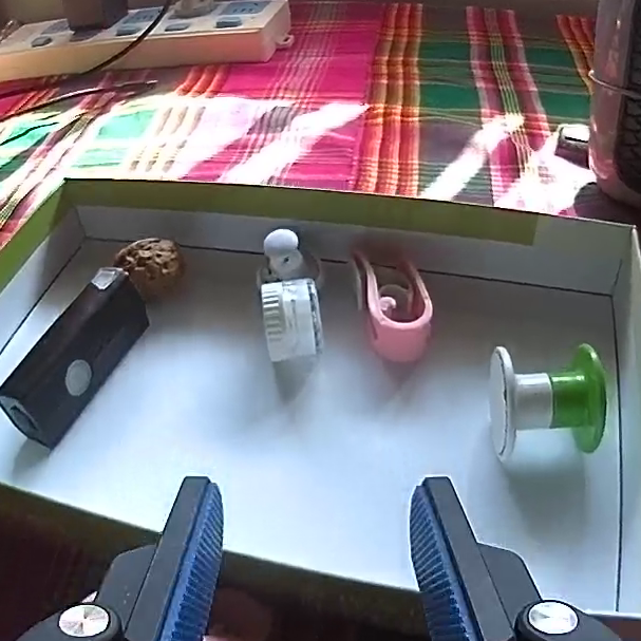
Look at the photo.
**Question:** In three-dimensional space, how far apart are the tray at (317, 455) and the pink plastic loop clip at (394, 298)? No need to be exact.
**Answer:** 0.06 m

